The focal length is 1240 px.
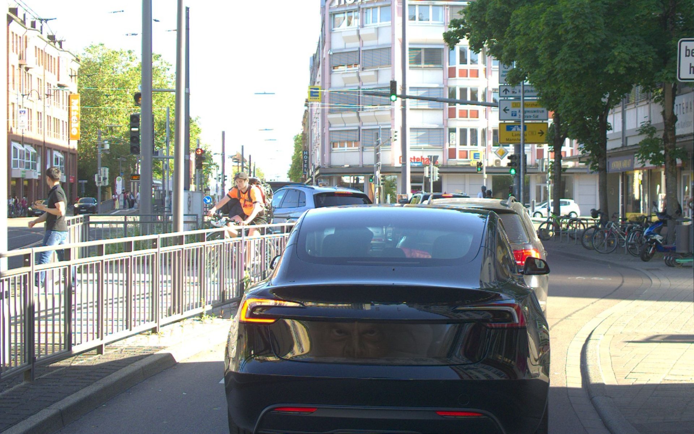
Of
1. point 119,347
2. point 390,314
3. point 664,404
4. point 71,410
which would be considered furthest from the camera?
point 119,347

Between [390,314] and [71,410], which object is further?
[71,410]

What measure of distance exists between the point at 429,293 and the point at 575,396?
341 cm

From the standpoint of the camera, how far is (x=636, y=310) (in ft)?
53.5

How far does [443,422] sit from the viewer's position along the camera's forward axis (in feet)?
19.9

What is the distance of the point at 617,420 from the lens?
845cm

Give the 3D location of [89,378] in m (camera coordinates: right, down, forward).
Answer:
(-1.91, 1.23, 9.26)

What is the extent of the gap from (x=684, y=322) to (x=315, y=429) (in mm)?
9348

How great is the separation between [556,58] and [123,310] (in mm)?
19996

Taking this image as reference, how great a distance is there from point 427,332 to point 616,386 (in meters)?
3.99

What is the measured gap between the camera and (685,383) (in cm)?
998

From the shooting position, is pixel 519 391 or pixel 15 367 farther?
pixel 15 367

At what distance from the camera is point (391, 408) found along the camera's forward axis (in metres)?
6.35

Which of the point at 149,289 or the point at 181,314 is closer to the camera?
the point at 149,289

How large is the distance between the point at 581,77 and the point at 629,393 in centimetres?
1997

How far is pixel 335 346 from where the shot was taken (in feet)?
20.0

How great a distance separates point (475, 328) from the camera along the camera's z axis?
6364 millimetres

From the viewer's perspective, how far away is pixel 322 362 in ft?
21.1

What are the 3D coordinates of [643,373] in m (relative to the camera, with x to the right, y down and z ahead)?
(2.55, 1.36, 10.55)

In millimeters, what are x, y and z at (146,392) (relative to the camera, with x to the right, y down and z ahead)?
(-1483, 1342, 9289)

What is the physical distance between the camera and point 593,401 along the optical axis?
930 cm

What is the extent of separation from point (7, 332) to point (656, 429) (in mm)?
4311

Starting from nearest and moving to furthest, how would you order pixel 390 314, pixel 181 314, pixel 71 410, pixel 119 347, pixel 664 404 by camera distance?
pixel 390 314
pixel 71 410
pixel 664 404
pixel 119 347
pixel 181 314
